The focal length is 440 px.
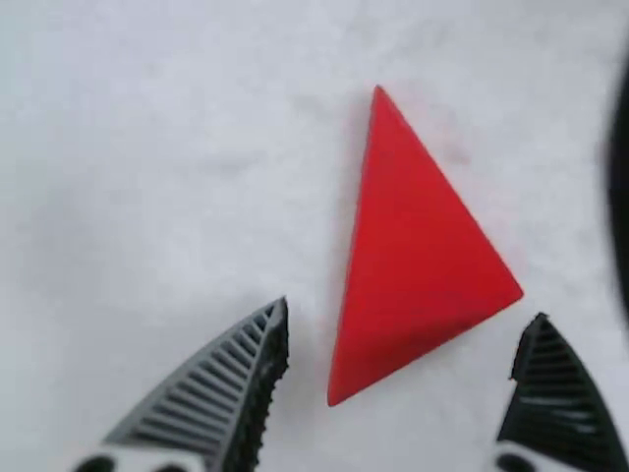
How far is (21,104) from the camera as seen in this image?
0.121 meters

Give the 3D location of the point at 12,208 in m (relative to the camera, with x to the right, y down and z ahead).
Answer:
(-0.091, -0.009, 0.133)

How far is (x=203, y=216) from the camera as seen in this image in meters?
0.131

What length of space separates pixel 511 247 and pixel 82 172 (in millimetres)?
126

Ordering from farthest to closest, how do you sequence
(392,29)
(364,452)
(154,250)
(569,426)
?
1. (364,452)
2. (154,250)
3. (392,29)
4. (569,426)

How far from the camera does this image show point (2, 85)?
0.391 feet

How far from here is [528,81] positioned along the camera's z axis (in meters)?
0.113

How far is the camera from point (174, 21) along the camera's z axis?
0.111 m

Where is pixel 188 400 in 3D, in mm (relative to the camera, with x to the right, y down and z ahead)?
(-25, 31, 87)

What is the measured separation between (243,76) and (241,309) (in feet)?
0.231

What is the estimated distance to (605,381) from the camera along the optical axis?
0.481 feet

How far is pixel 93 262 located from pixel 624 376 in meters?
0.175

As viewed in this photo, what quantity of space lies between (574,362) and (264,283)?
84 mm

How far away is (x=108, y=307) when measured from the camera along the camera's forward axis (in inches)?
5.71

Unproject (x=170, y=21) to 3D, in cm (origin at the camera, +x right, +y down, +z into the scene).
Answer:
(-3.6, -5.5, 11.1)

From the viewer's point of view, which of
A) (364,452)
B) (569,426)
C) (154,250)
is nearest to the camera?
(569,426)

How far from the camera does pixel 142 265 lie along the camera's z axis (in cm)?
13.9

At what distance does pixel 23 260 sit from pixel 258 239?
7.6cm

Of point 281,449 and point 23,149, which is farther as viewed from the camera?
point 281,449

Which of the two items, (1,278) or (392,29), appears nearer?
(392,29)

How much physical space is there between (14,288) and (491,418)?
166mm

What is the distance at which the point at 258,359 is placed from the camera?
10.0cm

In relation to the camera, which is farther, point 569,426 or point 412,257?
point 412,257
